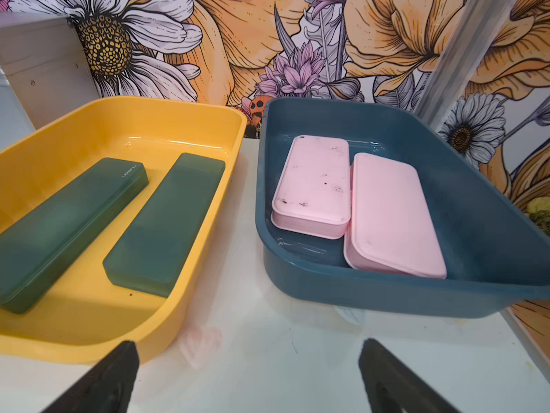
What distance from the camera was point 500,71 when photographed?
1.201 ft

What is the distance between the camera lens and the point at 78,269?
20.6cm

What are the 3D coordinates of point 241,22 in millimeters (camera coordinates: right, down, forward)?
(-55, -268, 369)

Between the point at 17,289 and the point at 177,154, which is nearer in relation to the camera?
the point at 17,289

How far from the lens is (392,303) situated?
20.1 centimetres

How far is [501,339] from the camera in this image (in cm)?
22.3

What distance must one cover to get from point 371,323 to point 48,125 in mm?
422

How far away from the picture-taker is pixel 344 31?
39.3cm

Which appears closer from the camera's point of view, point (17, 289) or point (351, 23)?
point (17, 289)

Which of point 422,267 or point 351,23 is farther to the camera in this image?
point 351,23

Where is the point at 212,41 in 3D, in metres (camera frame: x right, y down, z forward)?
(-0.105, -0.252, 0.380)

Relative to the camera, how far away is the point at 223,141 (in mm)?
385

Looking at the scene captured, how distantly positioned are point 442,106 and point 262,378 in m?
0.49

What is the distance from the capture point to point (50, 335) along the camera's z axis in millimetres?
163

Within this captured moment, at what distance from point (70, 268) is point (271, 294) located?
0.20 m

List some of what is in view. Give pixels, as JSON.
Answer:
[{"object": "yellow tray", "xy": [12, 336]}]

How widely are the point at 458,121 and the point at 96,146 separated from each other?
0.58 m

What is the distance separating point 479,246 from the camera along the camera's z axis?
10.38 inches
